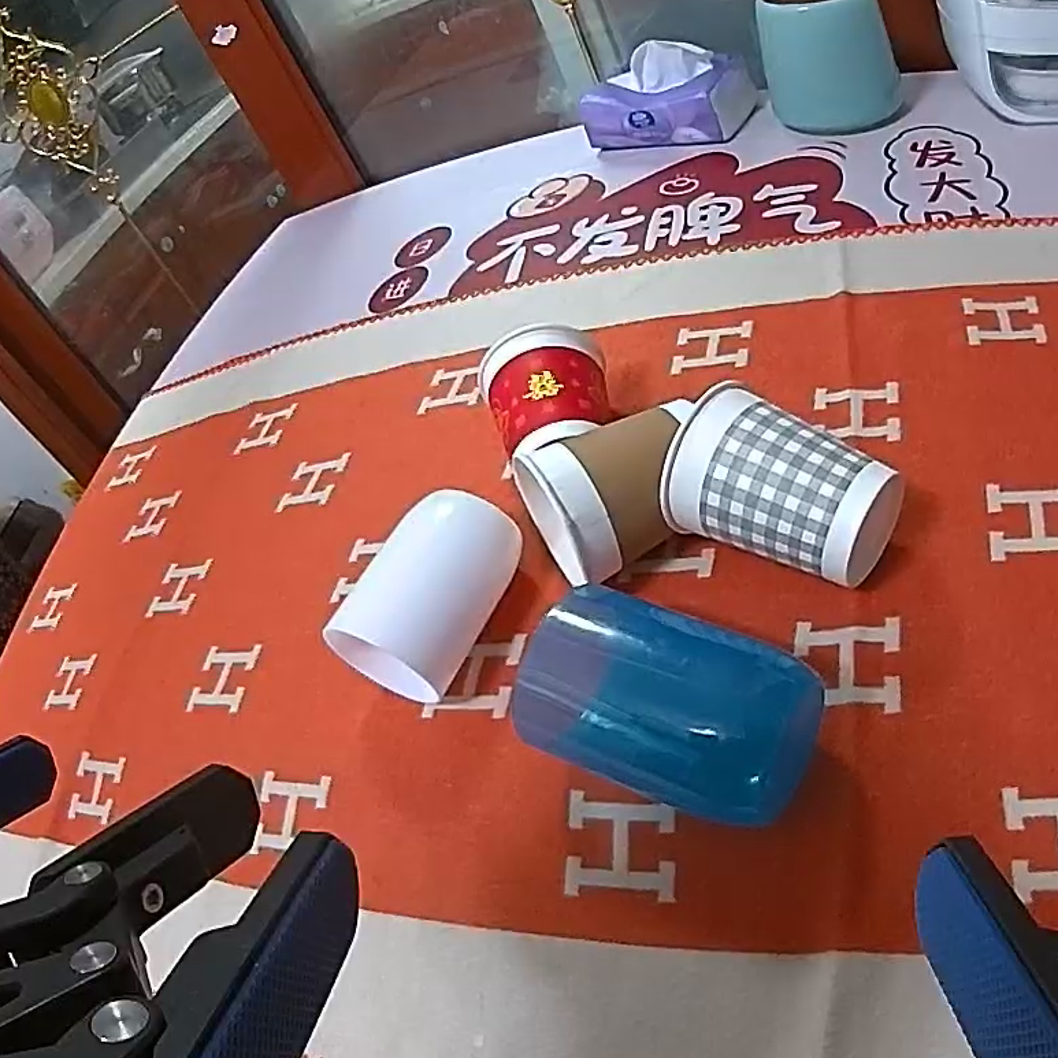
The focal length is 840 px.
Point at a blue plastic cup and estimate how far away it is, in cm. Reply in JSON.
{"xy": [669, 704], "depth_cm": 30.4}
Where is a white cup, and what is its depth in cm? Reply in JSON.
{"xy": [429, 585], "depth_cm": 38.9}
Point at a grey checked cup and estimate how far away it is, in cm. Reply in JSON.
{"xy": [784, 487], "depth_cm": 34.6}
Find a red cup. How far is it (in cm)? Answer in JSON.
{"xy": [548, 388], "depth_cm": 42.8}
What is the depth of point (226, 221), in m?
1.756
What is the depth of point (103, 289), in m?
1.391
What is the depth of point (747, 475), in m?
0.352
